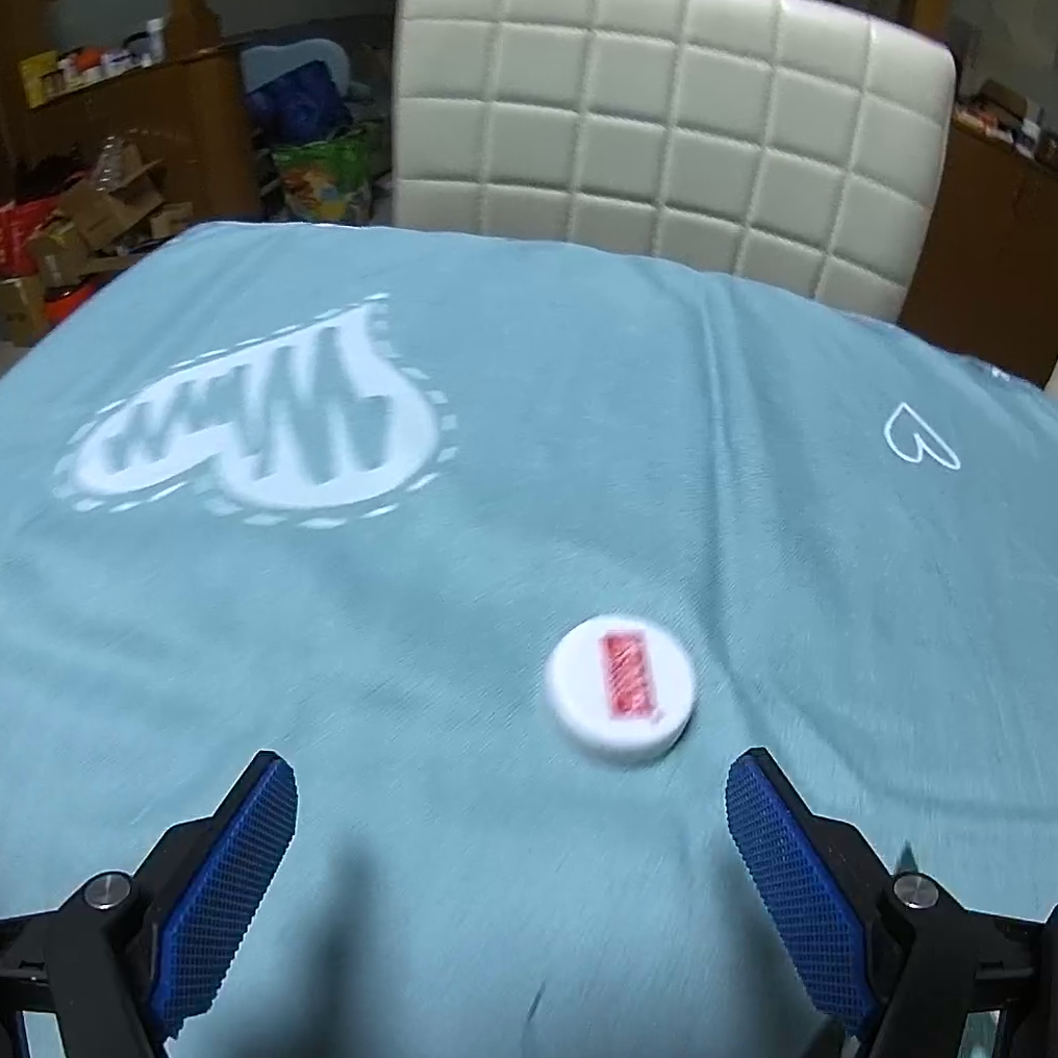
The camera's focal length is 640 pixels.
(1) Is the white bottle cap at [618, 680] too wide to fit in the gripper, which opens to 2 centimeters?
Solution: yes
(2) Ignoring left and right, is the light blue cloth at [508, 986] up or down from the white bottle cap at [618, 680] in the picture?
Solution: down
